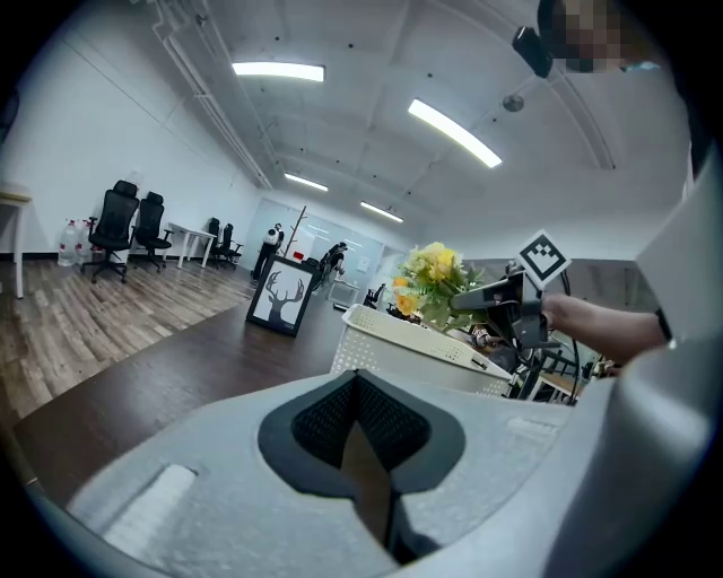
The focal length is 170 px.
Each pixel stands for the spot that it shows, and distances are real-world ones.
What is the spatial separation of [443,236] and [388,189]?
6.397 feet

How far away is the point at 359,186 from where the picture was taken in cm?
451.4

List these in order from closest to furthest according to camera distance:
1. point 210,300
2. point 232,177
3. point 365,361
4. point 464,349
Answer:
point 365,361 → point 464,349 → point 210,300 → point 232,177

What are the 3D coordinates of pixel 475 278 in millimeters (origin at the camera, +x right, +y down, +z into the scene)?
(212, -16, 274)

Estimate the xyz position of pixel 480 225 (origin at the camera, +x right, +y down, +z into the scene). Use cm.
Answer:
(249.8, -126.0, 293.4)

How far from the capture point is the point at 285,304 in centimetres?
46.8

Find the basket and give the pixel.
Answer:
(407, 344)

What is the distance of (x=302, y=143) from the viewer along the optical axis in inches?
132.84

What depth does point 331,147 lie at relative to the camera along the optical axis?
10.866ft

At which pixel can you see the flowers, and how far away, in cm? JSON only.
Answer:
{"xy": [435, 272], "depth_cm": 28.5}

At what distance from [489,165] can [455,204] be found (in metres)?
2.451

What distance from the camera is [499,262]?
2493 mm

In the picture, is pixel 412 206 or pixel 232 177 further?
pixel 412 206

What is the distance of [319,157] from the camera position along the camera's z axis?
12.365 feet

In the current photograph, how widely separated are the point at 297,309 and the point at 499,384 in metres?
0.512

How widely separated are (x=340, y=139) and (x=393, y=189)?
1834 mm

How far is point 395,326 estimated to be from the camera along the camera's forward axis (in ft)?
1.626

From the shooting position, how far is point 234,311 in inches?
17.49

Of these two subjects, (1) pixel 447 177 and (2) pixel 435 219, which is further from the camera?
(2) pixel 435 219
